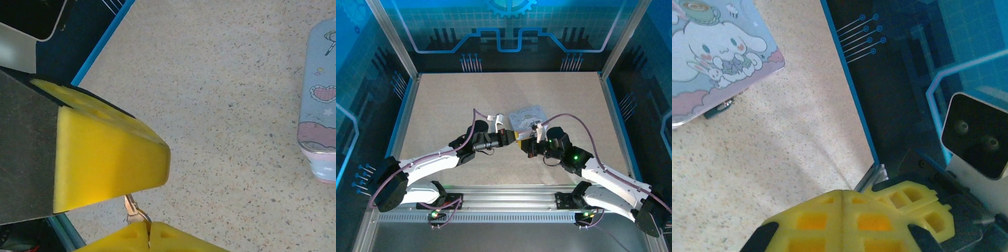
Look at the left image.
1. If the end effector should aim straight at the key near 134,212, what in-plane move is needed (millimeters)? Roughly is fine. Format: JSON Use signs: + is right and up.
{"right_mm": -6, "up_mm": 6}
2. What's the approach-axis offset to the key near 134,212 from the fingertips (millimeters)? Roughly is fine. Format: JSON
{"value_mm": 6}
